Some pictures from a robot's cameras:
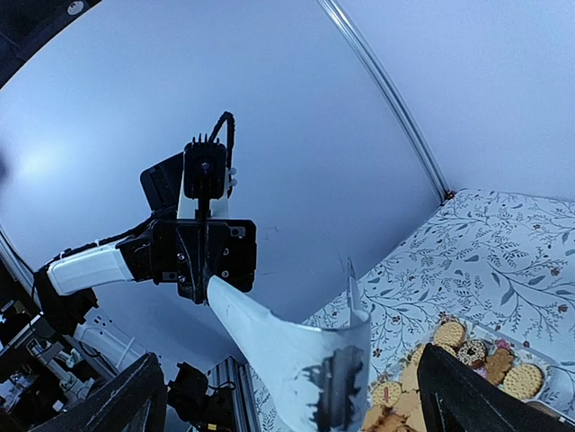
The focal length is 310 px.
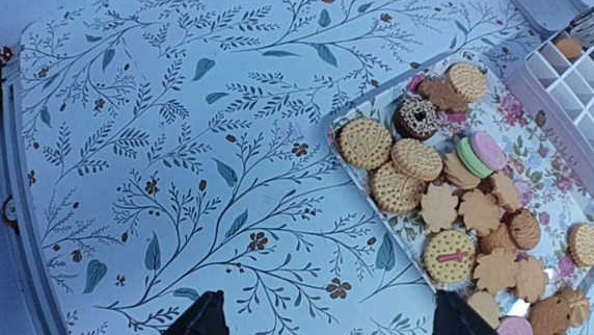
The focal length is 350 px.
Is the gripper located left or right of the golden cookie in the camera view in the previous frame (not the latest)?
left
